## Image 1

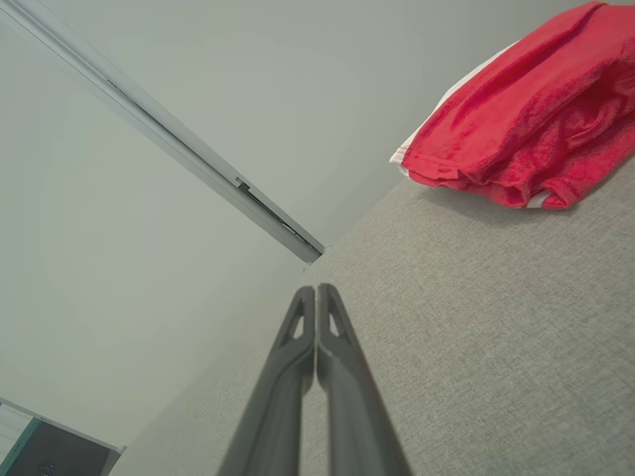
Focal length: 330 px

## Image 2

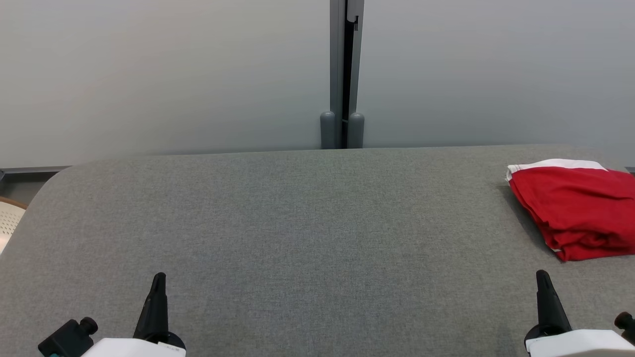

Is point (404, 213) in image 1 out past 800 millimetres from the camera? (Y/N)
N
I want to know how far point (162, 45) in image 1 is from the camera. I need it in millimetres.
622 millimetres
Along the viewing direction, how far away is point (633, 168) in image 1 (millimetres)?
193 millimetres
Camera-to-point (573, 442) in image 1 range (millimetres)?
126 millimetres
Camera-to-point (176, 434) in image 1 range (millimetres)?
412 millimetres
